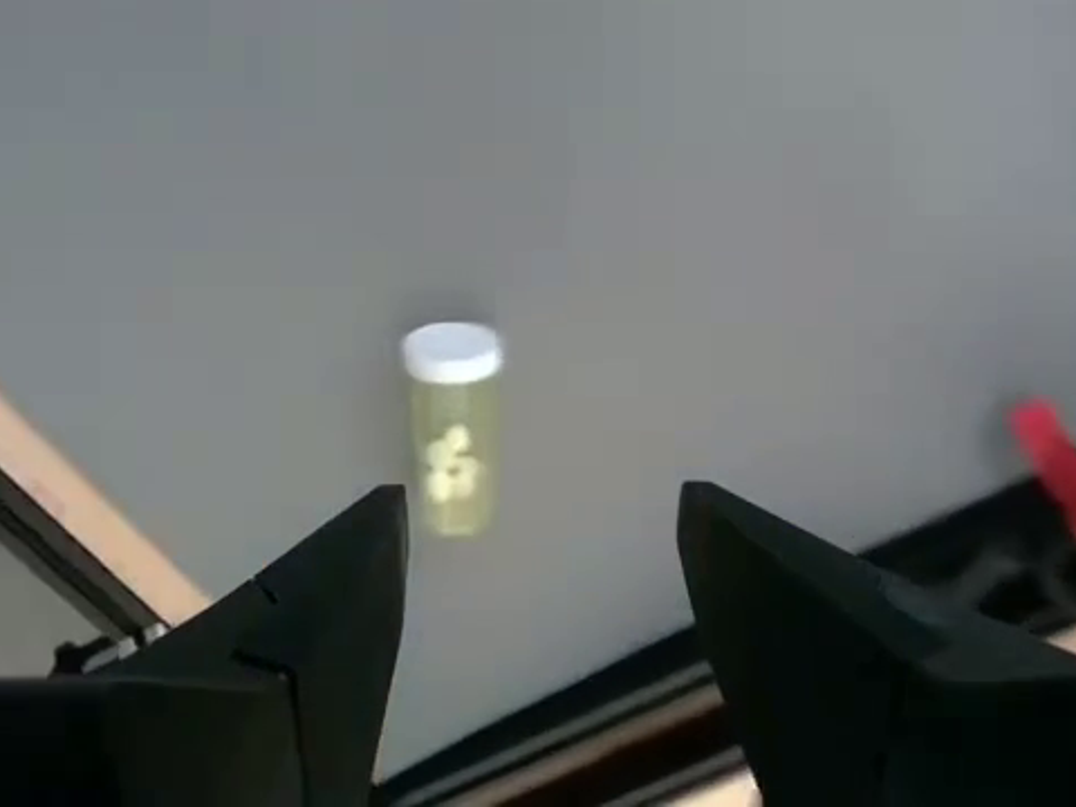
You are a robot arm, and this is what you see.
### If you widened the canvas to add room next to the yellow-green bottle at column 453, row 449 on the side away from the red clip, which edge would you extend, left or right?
left

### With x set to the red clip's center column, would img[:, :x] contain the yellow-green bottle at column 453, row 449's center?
yes

